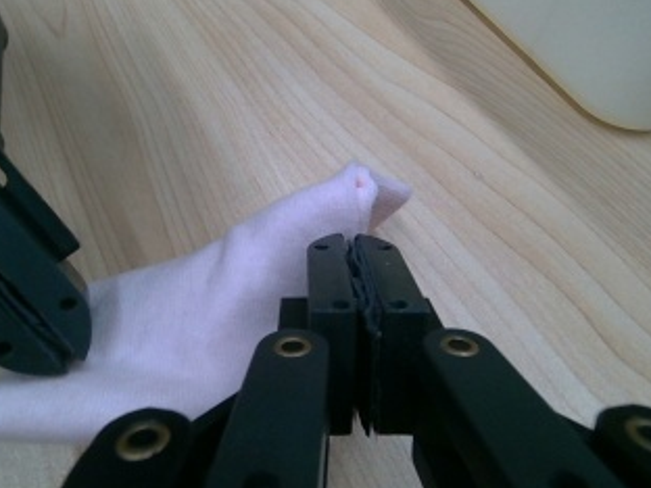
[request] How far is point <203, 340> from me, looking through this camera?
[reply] 0.085 m.
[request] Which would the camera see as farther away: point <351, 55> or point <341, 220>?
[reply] Point <351, 55>.
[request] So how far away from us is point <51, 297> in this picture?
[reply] 0.086 m.
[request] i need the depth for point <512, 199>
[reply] 0.160 m.
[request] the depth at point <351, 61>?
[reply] 0.189 m.
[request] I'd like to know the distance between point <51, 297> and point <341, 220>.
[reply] 0.059 m.
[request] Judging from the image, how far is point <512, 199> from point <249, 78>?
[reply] 0.109 m.
